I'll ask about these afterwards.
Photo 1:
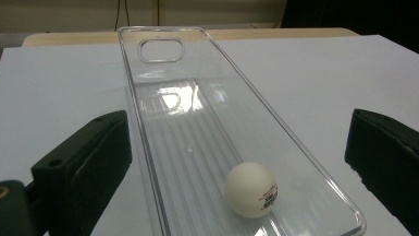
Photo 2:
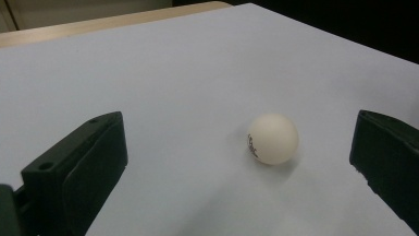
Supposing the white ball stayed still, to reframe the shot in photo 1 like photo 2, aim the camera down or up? down
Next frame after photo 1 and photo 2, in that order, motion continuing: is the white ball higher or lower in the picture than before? higher
